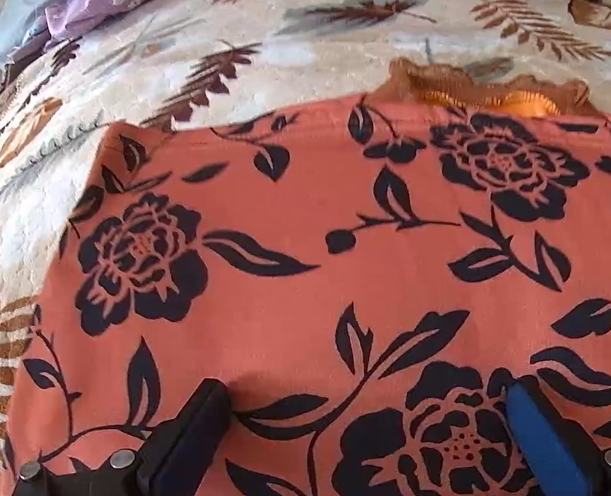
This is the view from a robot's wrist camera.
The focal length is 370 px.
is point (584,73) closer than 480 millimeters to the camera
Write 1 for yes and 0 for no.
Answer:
1
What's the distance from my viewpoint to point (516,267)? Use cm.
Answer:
11.5 centimeters
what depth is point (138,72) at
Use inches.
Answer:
12.4 inches
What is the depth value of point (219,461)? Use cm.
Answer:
9.8 centimeters
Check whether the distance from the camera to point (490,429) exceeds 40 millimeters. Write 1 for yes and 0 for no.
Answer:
1
